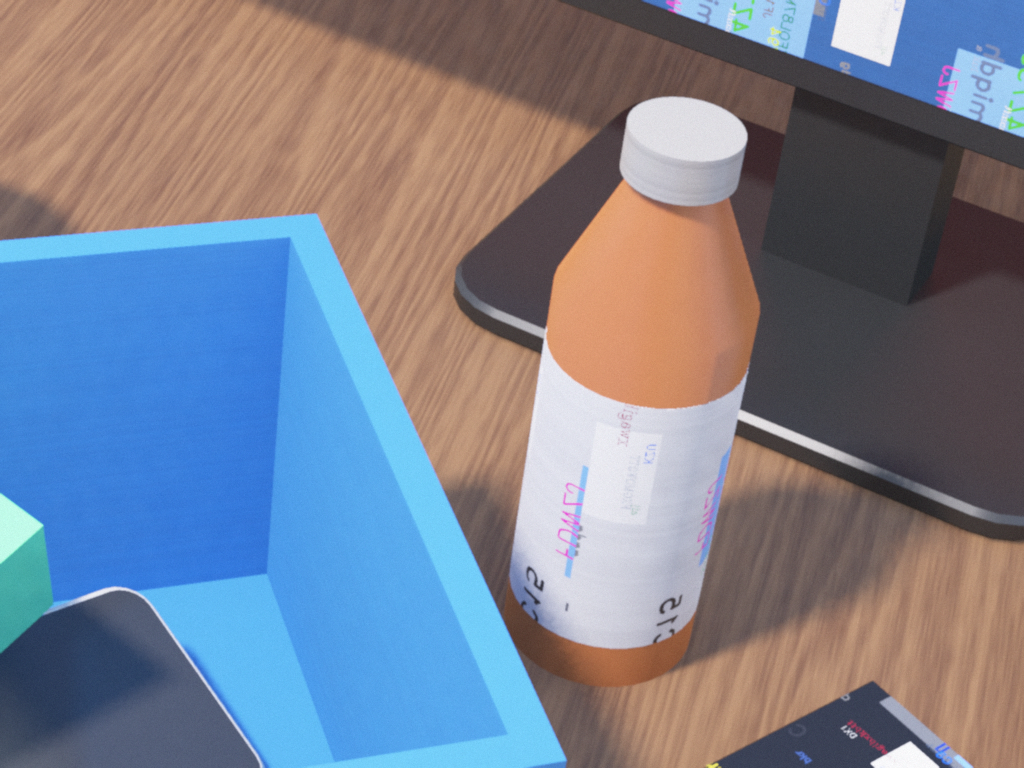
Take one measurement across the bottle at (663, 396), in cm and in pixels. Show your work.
True span ≈ 5.3 cm
Edges: (540, 371), (738, 412)
Span in the image = √((738 - 540)² + (412 - 371)²) = 202 px
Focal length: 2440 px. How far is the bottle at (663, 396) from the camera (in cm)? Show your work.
Depth = focal length × true span / span in the image = 2440 × 5.3 / 202 = 64.0 cm
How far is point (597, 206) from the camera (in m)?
0.861
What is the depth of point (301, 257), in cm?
62.3
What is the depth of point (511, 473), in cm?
75.4
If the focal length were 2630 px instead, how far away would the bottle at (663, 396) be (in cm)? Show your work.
Depth = focal length × true span / span in the image = 2630 × 5.3 / 202 = 69.0 cm
